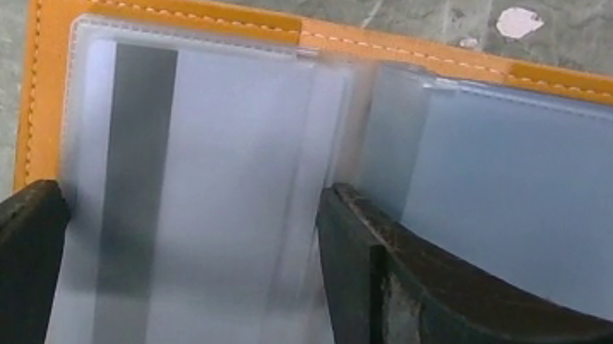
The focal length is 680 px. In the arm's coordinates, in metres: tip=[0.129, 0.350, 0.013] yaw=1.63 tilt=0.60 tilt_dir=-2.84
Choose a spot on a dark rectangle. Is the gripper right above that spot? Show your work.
Dark rectangle: at (144, 74)
Going straight down, the gripper lands at: (202, 192)
Error right in the image ≈ -0.011 m
Error up in the image ≈ 0.027 m
Image right, in the arm's axes = (cos(yaw), sin(yaw)) = (cos(1.63), sin(1.63)) = (-0.059, 0.998)
Image up, in the arm's axes = (-sin(yaw), cos(yaw)) = (-0.998, -0.059)
Move = error right × image right + error up × image up = -0.011 × (-0.059, 0.998) + 0.027 × (-0.998, -0.059) = (-0.026, -0.013) m
Goal = tip + move = (0.129, 0.350) + (-0.026, -0.013) = (0.103, 0.337) m
Distance to move = √((-0.026)² + (-0.013)²) = 0.029 m
Lined up (within 0.02 m)? 0.029 ≥ 0.02, so no
